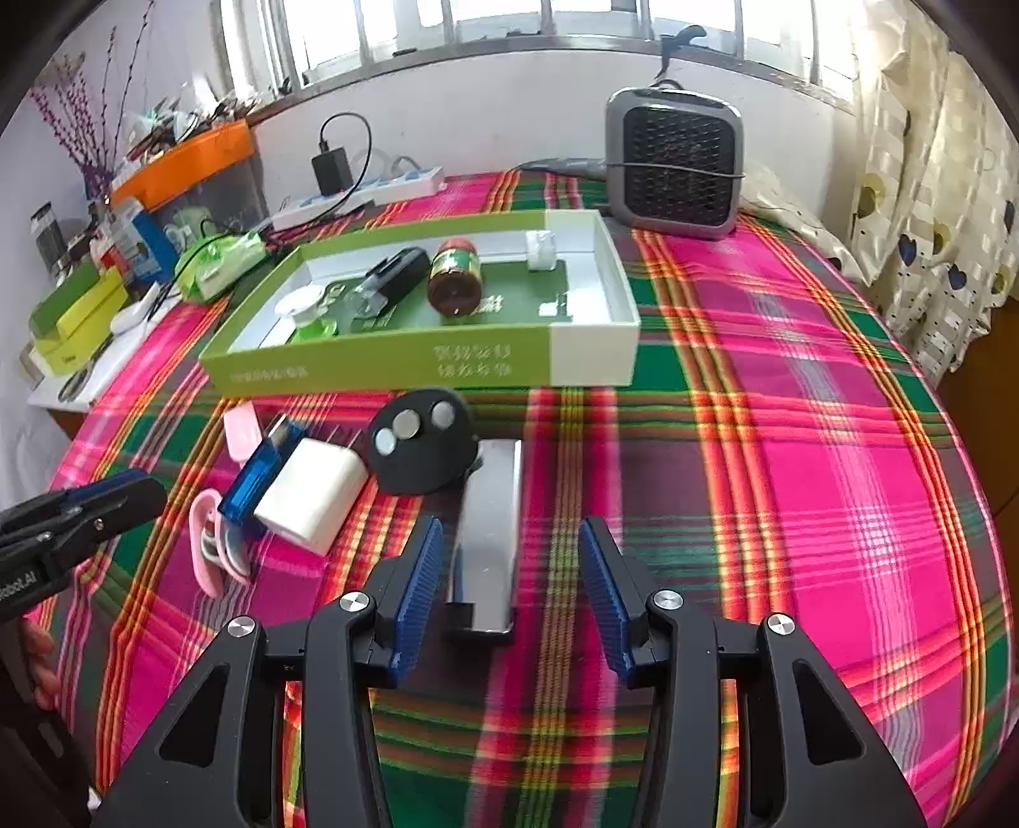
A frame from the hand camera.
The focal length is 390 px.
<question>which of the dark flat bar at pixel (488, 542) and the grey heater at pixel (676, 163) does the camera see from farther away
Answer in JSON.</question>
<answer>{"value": "grey heater"}</answer>
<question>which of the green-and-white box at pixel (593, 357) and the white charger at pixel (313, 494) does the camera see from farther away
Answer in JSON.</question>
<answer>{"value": "green-and-white box"}</answer>
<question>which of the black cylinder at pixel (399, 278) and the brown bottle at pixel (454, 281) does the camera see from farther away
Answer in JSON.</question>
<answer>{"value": "black cylinder"}</answer>
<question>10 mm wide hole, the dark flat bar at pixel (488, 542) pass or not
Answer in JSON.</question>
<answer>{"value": false}</answer>
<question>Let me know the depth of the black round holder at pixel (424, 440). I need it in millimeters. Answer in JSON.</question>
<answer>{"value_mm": 146}</answer>
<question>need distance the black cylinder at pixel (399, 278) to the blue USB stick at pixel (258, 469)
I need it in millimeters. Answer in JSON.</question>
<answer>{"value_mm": 155}</answer>
